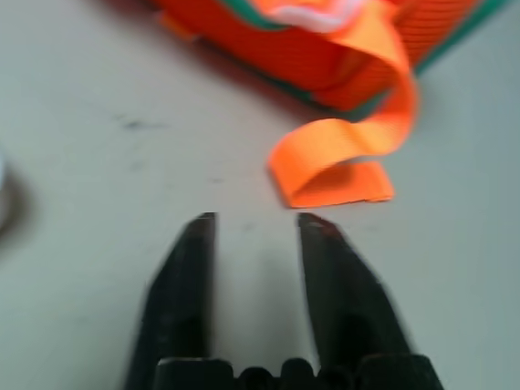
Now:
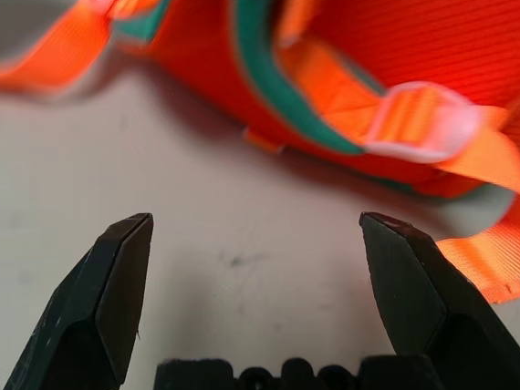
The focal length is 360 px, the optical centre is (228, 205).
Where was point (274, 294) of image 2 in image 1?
[170, 160]
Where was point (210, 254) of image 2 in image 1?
[106, 114]
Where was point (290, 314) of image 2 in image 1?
[184, 180]
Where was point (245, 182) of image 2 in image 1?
[153, 60]
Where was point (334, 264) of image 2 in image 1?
[234, 146]
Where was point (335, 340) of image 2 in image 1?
[226, 207]
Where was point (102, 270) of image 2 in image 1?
on the gripper
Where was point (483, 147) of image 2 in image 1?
[376, 29]
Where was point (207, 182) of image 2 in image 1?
[111, 50]
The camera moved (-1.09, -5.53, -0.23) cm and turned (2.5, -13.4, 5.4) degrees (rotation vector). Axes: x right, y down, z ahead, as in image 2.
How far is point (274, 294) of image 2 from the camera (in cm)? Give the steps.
In image 1: (170, 160)
Lens distortion: small
Corrected for the turn = (170, 160) rotated by (-2.5, 13.4, -5.4) degrees = (252, 178)
Shift in y = 178 - 294 = -116 px
Pixels from centre = 178 - 205 = -27 px
Depth = (focal length * move down - pixels from centre * move ahead) / shift = (360 * (-5.53) - (-27) * (-0.23)) / (-116) = (-1990.8 - 6.21) / (-116) = -1997.01 / (-116) = 17.2 cm
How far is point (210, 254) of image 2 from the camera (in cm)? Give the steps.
In image 1: (106, 114)
Lens distortion: small
Corrected for the turn = (106, 114) rotated by (-2.5, 13.4, -5.4) degrees = (188, 142)
Shift in y = 142 - 254 = -112 px
Pixels from centre = 142 - 205 = -63 px
Depth = (focal length * move down - pixels from centre * move ahead) / shift = (360 * (-5.53) - (-63) * (-0.23)) / (-112) = (-1990.8 - 14.49) / (-112) = -2005.29 / (-112) = 17.9 cm
